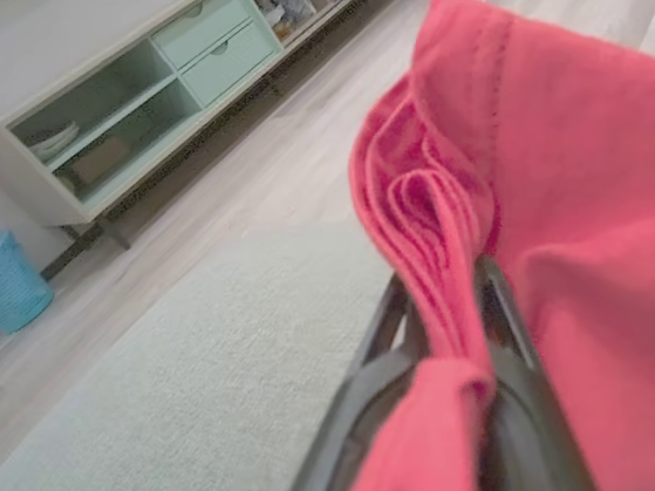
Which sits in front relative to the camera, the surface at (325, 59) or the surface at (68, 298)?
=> The surface at (68, 298).
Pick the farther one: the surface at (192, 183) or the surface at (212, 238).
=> The surface at (192, 183).
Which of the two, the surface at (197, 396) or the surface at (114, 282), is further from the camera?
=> The surface at (114, 282).
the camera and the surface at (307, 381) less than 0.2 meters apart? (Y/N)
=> N.
